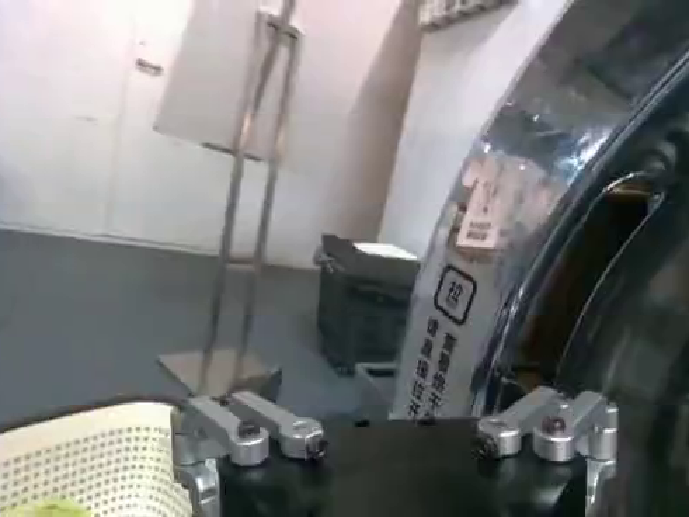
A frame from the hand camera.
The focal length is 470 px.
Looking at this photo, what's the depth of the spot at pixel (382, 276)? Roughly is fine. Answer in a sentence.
The z-distance from the camera to the spot at pixel (382, 276) is 167 cm.
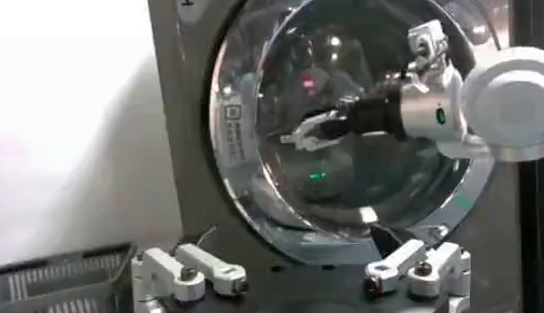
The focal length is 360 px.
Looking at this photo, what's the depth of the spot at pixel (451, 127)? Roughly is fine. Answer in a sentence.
The z-distance from the camera to the spot at pixel (451, 127) is 37 cm.
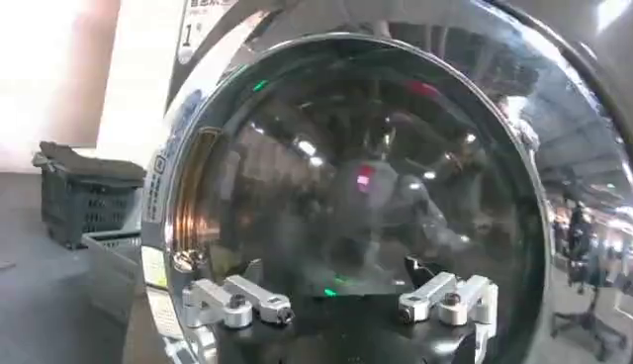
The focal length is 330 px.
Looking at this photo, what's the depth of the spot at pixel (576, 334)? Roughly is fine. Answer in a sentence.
The z-distance from the camera to the spot at pixel (576, 334) is 27 cm.
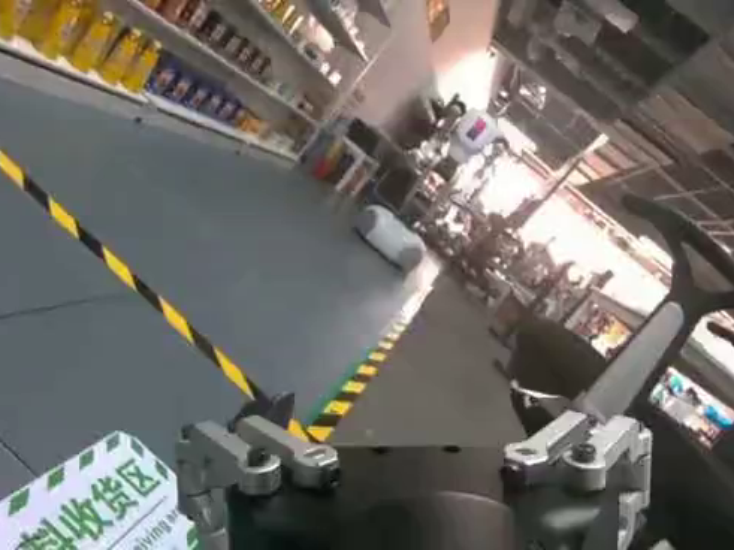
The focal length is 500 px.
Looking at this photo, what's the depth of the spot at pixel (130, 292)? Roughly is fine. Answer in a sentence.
The z-distance from the camera to the spot at pixel (130, 292) is 116 cm.
